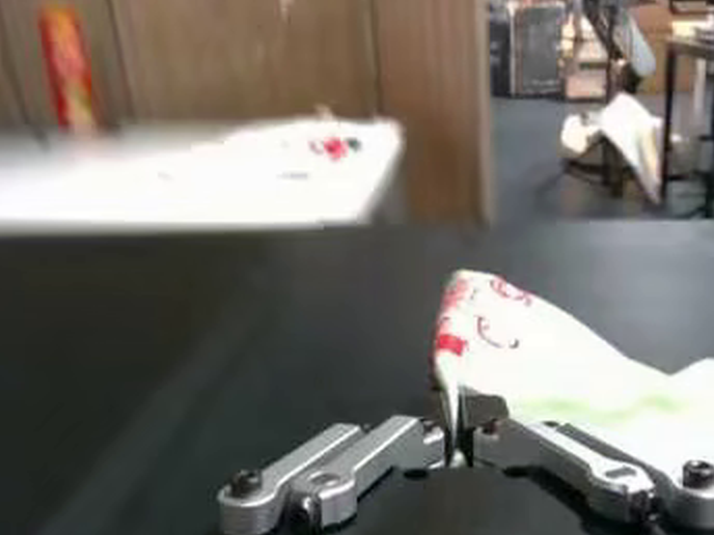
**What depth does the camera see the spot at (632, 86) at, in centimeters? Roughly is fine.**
369 centimeters

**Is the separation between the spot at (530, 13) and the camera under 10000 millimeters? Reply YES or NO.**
YES

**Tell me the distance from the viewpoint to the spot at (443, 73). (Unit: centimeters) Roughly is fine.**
108 centimeters

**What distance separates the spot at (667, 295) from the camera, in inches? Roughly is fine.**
17 inches

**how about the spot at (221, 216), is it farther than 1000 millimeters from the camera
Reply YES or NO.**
NO

